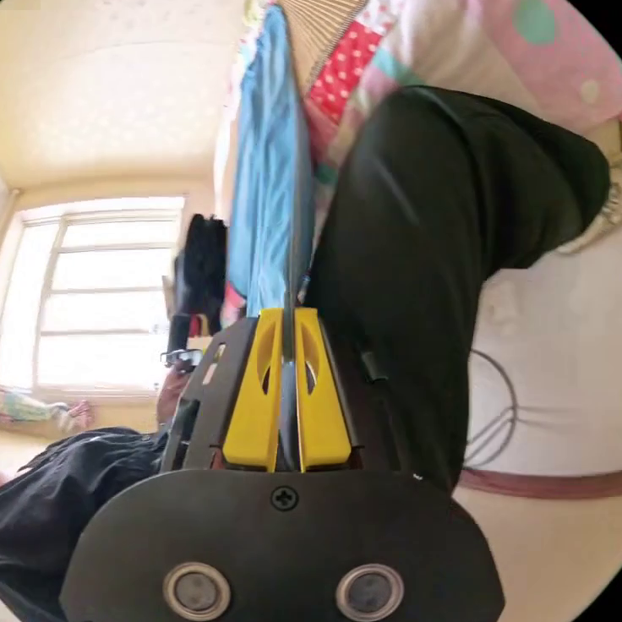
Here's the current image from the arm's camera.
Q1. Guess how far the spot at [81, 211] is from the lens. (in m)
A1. Approximately 1.656 m.

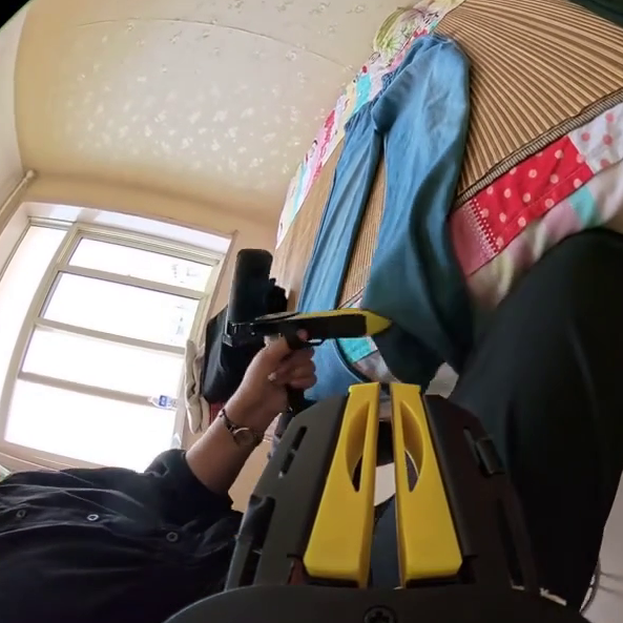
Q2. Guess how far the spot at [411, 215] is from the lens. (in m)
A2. Approximately 0.309 m.

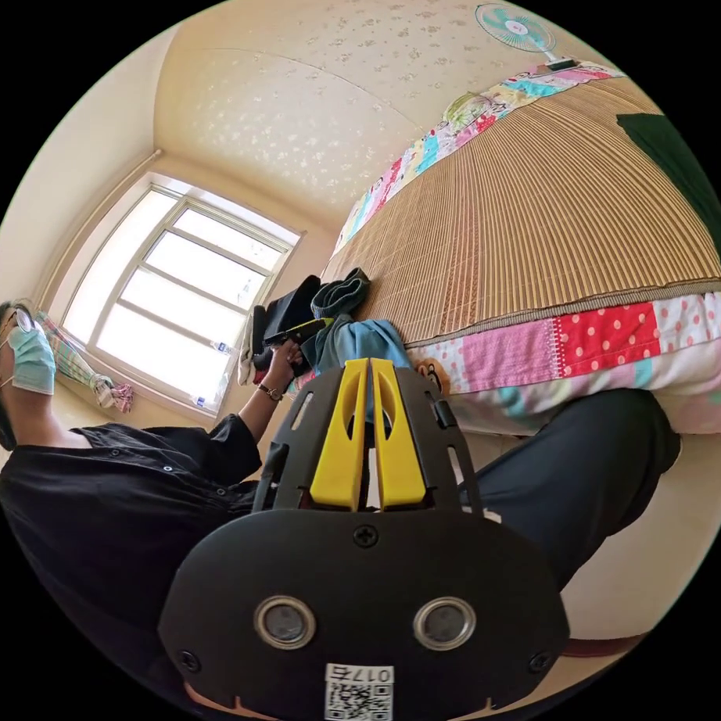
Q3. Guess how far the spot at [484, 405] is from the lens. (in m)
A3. Approximately 0.273 m.

